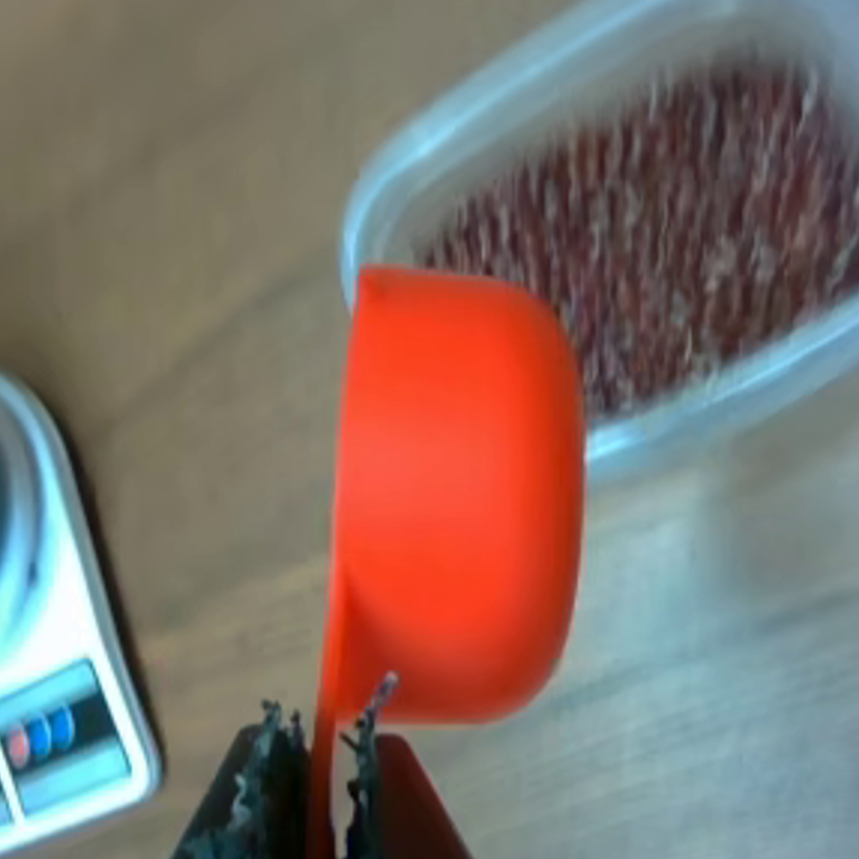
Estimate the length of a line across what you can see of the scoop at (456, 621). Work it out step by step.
Physical span ≈ 2.6 cm
Endpoints: (330, 611), (566, 631)
Apparent span = √((566 - 330)² + (631 - 611)²) = 237 px
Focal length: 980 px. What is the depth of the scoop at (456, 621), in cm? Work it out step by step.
Distance = focal length · physical span / apparent span = 980 · 2.6 / 237 = 10.8 cm
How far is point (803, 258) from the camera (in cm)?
27.2
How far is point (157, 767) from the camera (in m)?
0.400
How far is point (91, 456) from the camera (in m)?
0.446
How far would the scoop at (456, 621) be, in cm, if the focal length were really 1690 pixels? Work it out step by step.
Distance = focal length · physical span / apparent span = 1690 · 2.6 / 237 = 18.5 cm
